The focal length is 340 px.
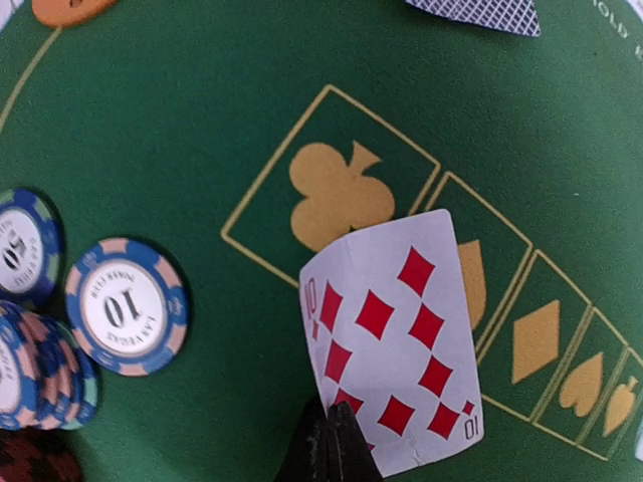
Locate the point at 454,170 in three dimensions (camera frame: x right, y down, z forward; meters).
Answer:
(0.040, -0.021, 0.098)

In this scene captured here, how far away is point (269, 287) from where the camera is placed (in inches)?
3.56

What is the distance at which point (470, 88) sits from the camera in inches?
3.90

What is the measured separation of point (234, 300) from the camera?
0.292 feet

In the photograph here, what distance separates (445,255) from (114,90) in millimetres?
110

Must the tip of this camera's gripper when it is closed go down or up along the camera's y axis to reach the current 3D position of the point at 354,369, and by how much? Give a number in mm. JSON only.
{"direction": "up", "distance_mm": 18}

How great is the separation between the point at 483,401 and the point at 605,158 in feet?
0.364

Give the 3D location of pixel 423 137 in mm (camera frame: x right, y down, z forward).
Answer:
(30, -31, 96)

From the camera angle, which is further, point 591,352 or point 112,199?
point 591,352

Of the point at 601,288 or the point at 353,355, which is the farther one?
the point at 601,288

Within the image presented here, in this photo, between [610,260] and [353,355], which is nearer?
[353,355]

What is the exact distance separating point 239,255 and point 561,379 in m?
0.127

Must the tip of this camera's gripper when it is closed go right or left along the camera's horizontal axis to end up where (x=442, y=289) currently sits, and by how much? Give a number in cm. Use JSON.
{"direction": "right", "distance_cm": 3.2}

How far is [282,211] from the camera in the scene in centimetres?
9.1

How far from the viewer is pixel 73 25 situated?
81mm

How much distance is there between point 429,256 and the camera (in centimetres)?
9.0

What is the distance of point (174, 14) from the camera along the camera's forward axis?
0.284ft

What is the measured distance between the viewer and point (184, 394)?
8.7 centimetres

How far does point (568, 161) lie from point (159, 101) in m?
0.142

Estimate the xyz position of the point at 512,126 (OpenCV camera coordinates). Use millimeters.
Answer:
(65, -39, 101)

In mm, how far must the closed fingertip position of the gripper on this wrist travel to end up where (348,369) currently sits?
20

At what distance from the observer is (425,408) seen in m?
0.087

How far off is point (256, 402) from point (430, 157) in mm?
88

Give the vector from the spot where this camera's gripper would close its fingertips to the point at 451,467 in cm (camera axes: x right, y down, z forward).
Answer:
(4.4, 2.9, 0.4)

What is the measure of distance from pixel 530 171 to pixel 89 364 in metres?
0.153
